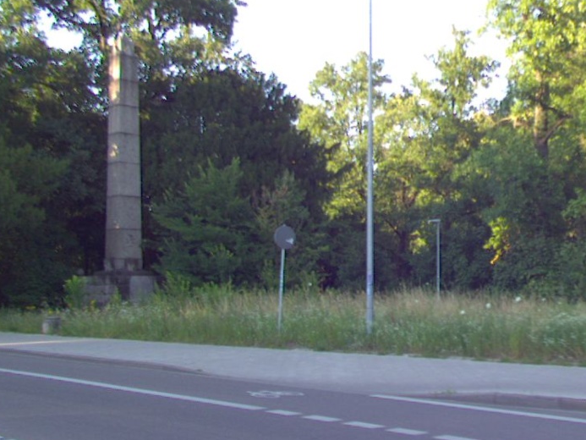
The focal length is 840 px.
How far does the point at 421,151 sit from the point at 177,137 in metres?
24.7

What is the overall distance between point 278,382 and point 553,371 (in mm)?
4937

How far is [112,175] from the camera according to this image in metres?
37.2

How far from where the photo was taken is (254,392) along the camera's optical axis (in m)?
13.7

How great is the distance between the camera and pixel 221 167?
38.2m

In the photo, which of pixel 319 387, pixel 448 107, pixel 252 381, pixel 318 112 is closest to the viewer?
pixel 319 387

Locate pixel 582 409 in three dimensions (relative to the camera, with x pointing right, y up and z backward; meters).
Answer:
(3.88, -2.47, -10.83)

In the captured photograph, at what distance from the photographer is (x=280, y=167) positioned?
40400mm

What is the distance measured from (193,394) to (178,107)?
27.1 meters

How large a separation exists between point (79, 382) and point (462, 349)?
296 inches

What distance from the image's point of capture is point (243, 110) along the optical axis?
40.2 metres

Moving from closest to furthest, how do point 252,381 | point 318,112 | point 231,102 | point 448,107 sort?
1. point 252,381
2. point 231,102
3. point 448,107
4. point 318,112

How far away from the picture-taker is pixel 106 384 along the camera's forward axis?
592 inches

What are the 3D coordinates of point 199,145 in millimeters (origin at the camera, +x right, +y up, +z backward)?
(-3918, 3110, -38051)

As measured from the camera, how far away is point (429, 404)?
11.8m

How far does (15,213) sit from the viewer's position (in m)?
32.2

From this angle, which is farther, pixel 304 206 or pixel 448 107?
pixel 448 107

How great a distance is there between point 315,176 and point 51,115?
12.2m

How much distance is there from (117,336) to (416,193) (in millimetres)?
35791

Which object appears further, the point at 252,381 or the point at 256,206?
the point at 256,206

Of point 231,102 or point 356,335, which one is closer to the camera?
point 356,335

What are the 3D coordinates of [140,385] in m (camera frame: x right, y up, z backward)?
(-2.56, -2.78, -14.94)

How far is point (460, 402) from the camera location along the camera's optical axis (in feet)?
39.0
